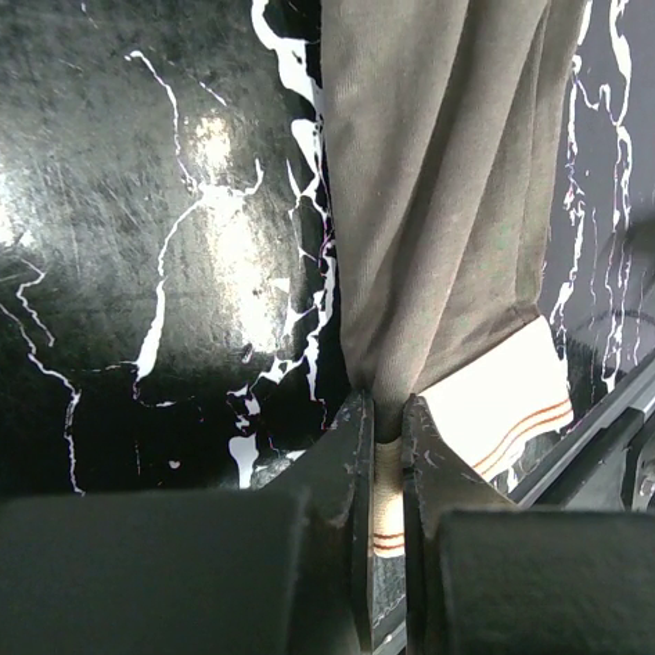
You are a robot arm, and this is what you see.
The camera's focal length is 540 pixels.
Determine if the end effector, advanced 4 cm along its pointing direction, would still be short of the cloth at pixel 445,90.
yep
